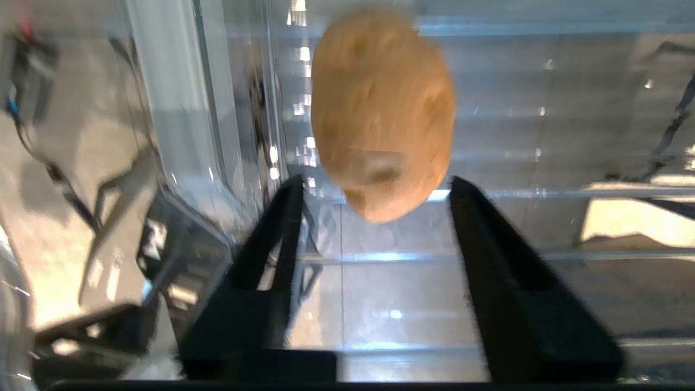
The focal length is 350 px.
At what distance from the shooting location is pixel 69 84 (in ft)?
3.410

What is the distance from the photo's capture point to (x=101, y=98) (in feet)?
3.462

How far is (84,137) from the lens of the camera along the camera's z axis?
1.105m

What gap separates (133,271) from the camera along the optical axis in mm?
962

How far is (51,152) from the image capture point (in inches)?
44.42

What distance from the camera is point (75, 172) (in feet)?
3.789

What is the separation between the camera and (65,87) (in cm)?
104.3
